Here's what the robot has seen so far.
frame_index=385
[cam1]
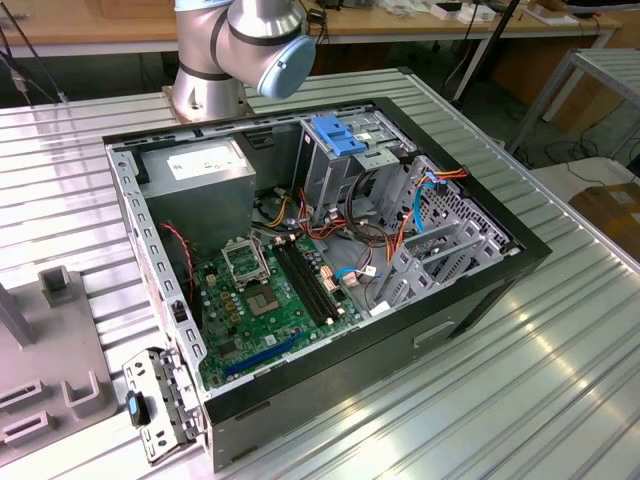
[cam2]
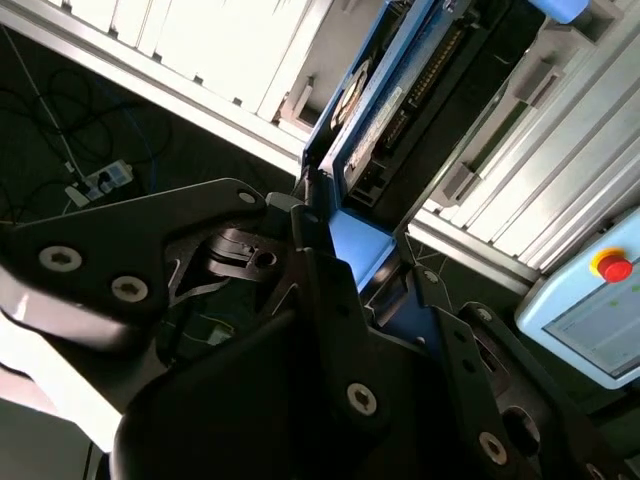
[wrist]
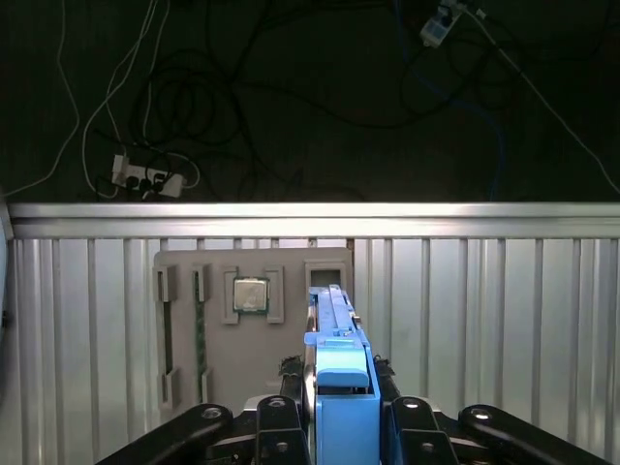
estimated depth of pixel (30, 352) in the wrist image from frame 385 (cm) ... 41
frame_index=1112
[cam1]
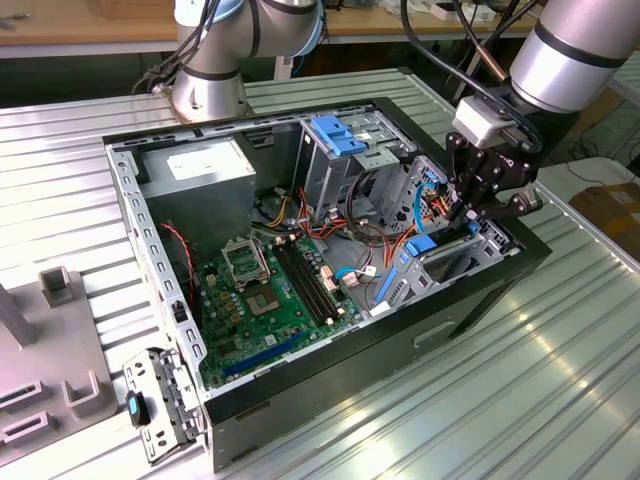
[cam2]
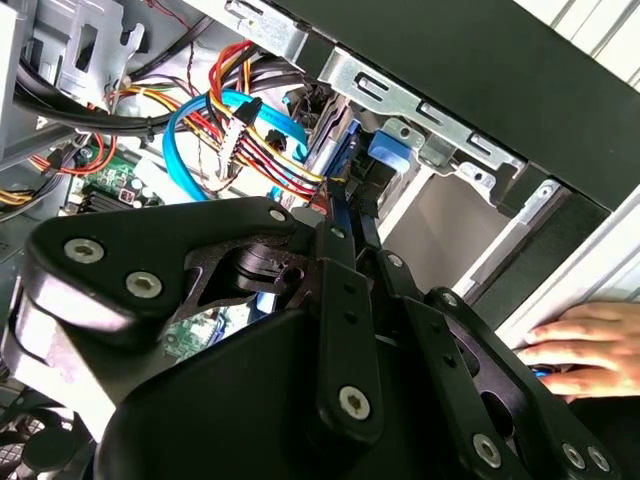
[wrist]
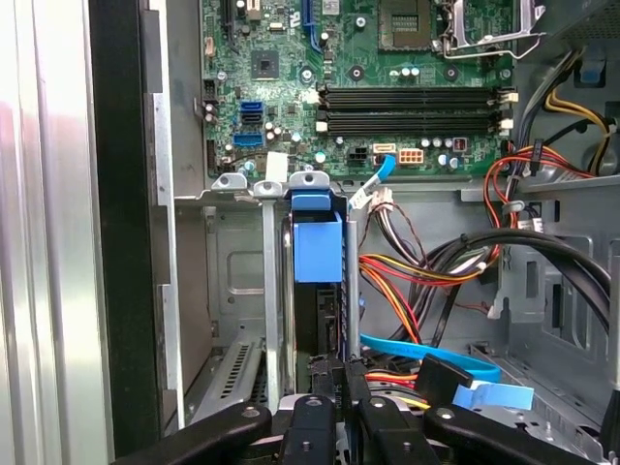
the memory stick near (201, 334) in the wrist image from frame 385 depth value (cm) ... 39
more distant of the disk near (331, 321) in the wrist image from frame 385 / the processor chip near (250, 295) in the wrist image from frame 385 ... processor chip
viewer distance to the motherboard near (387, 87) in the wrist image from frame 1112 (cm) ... 30
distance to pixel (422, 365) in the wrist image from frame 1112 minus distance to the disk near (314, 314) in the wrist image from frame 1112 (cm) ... -4
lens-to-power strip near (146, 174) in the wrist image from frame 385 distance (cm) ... 122
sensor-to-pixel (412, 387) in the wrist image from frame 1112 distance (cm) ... 17
